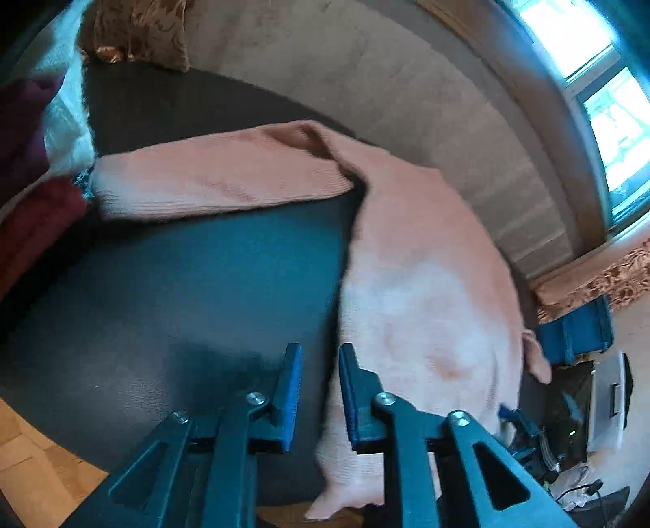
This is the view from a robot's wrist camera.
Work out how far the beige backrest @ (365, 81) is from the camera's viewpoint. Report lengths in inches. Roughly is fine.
14 inches
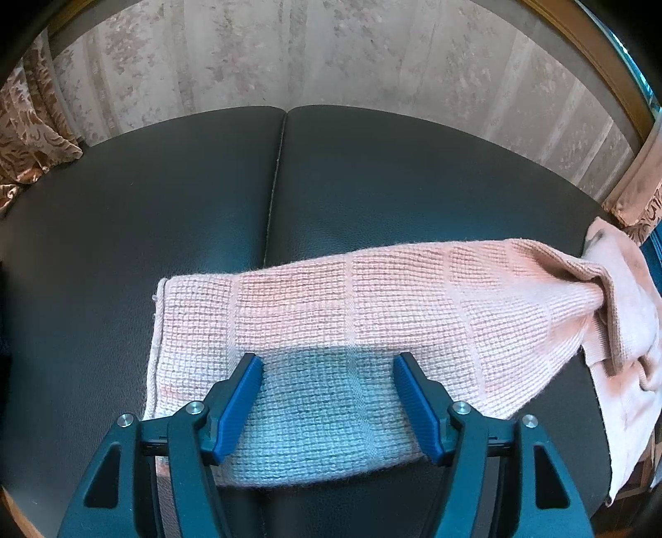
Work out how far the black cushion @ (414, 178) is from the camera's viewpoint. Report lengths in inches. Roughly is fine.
8 inches
